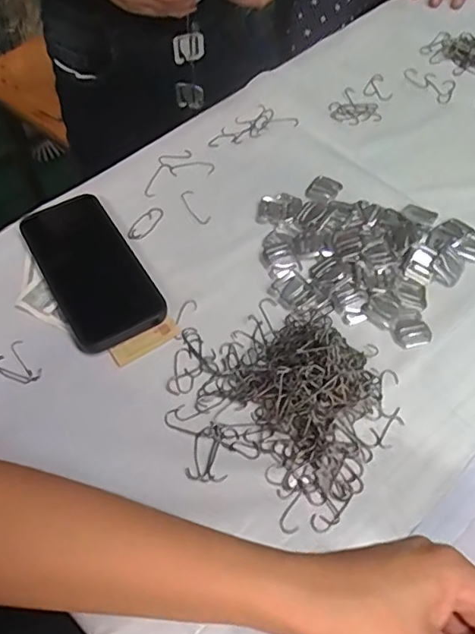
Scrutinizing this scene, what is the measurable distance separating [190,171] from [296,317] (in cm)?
21.9

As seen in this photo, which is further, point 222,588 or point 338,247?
point 338,247

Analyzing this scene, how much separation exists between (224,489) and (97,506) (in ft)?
0.439

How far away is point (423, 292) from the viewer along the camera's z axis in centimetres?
48.8

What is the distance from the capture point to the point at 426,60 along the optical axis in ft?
2.301

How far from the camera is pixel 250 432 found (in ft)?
1.356

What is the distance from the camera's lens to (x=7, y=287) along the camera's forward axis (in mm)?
485

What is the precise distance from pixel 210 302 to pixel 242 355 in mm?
62

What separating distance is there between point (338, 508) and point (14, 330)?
0.307 meters

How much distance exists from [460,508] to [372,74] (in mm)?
532

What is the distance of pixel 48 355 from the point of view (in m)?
0.449

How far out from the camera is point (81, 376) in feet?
1.443

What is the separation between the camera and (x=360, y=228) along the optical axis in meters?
0.520

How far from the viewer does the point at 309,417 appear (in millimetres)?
404

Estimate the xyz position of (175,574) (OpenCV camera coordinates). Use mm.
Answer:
(-30, 124, 257)

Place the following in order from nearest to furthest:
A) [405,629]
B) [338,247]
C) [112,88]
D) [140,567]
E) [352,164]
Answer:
1. [405,629]
2. [140,567]
3. [338,247]
4. [352,164]
5. [112,88]

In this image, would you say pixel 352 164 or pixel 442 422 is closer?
pixel 442 422

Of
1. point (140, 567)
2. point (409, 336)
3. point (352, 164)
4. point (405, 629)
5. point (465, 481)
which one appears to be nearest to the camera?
point (405, 629)

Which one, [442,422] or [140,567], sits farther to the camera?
[442,422]

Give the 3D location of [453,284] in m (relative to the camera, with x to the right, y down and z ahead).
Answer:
(0.196, -0.030, 0.495)

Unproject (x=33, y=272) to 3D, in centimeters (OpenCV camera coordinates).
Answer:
(-19.1, -4.1, 49.6)

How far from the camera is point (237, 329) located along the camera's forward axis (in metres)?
0.465

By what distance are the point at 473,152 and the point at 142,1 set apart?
1.244 feet
